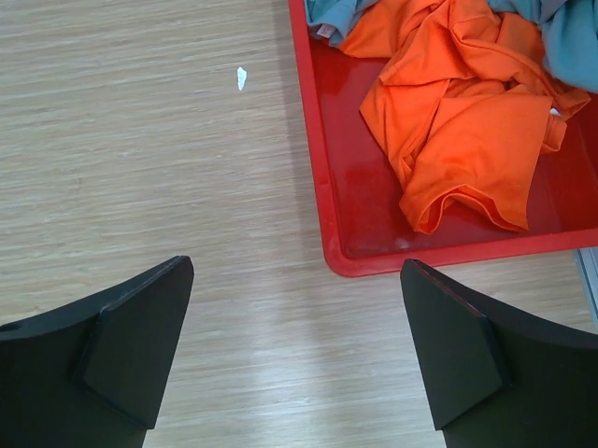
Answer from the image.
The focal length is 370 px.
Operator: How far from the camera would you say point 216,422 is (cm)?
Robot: 32.5
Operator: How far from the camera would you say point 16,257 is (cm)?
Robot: 36.9
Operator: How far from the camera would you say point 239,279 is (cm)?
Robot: 35.3
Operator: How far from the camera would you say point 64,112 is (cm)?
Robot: 40.5
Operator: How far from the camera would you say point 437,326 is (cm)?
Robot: 11.1
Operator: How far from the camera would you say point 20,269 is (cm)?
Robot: 36.6
